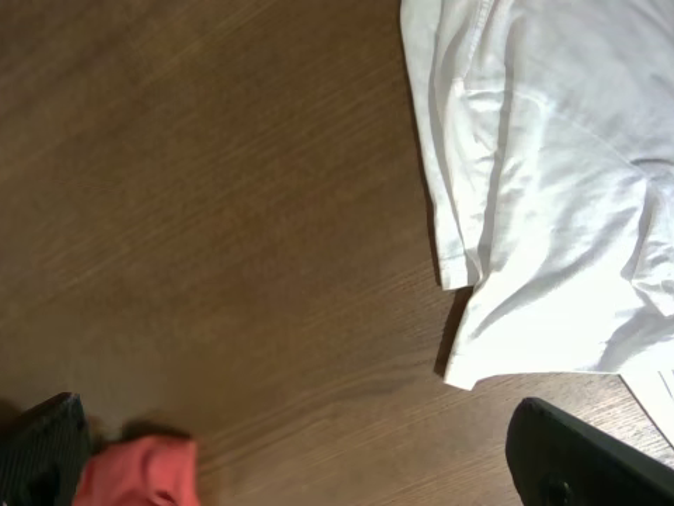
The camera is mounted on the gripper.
How far must the end effector travel sideways and vertically to aim directly at the white cloth at pixel [584, 104]? Give it in m.
right 0.178, up 0.037
How far is the white cloth at pixel [584, 104] from where the picture was taken? Give it in m.
0.283
